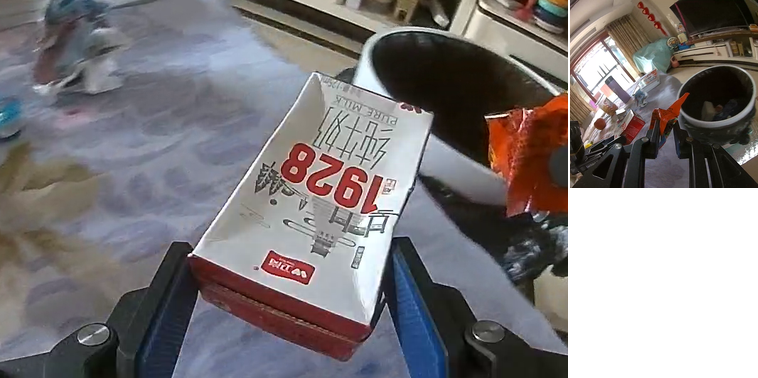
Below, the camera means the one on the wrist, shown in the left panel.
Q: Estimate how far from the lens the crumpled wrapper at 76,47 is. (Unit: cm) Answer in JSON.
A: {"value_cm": 23.6}
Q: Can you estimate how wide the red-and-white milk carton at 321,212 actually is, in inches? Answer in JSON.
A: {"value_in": 1.7}
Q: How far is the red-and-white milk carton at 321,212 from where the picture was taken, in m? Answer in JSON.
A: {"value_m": 0.118}
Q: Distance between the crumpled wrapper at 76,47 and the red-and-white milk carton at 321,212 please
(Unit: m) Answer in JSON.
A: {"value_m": 0.195}
